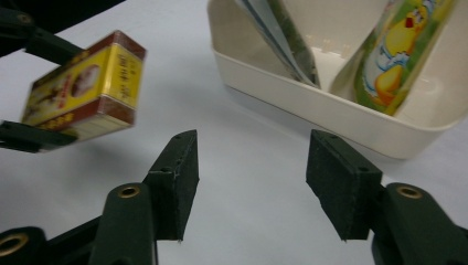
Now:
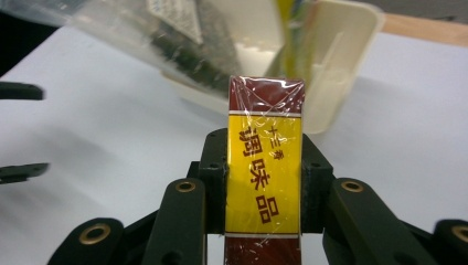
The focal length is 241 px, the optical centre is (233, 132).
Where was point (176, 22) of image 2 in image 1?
out of view
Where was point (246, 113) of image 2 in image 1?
moved
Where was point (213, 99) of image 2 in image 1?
[279, 81]
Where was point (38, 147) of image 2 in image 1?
hidden
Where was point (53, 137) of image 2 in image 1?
hidden
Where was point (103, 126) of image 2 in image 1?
hidden
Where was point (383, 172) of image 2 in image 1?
out of view
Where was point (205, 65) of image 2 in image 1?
[289, 24]
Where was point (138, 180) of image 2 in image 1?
hidden
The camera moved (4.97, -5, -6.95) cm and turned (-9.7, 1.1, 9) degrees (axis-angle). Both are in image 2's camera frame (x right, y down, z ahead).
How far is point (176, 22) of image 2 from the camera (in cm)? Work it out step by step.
In image 1: out of view, so can't triangulate
Depth ≈ 21.5 cm
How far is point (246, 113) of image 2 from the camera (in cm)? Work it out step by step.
In image 1: it moved, so can't triangulate
Depth ≈ 8.0 cm
